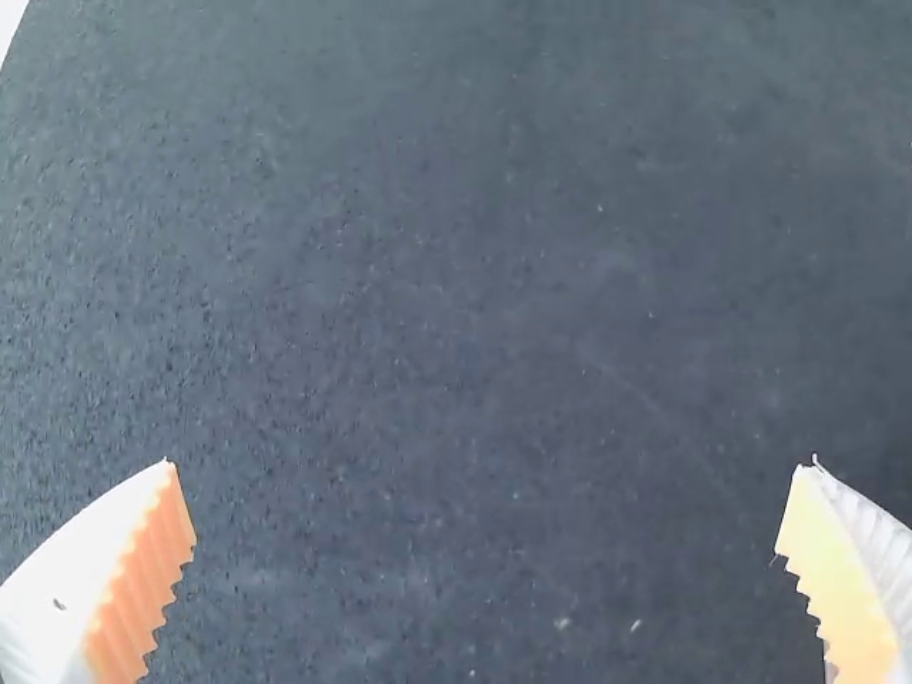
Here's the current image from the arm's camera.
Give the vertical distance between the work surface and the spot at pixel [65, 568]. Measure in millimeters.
174
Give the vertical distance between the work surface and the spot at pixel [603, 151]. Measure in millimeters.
0
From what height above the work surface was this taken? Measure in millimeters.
274
